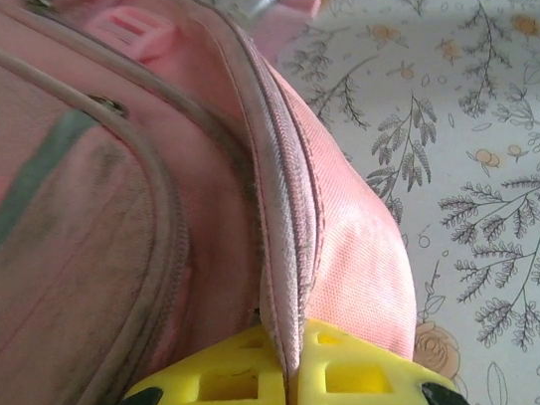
Input: Need depth of the surface at 22,225 from the camera. Measure in cm. Leave out the unit.
Output: 11.3
Input: I'm wondering how far the surface at 524,77 is from the surface at 98,351. Measure in cm. Leave out the unit.
Output: 28.5
Input: For the log: distance between the surface at 298,284 and the surface at 347,354 (cm)? Leave out the unit.
Output: 1.6
Input: Which lies at a shorter distance from the camera: the surface at 524,77 or the surface at 112,191?
Output: surface at 112,191
Input: What's the range from the camera to the surface at 298,284 (cm)? Leave out the unit.
Output: 7.4
Input: What is the distance between the camera and the surface at 98,351 (cm)? Leave out the unit.
Output: 9.8
Input: If I'm looking through this camera, how far away is the surface at 60,9 (cm)? Leave out the unit.
Output: 19.2
Input: If you measured straight from the surface at 112,191 to the surface at 22,225 with a ruler, what would you get (cm)? Leave out the unit.
Output: 2.7
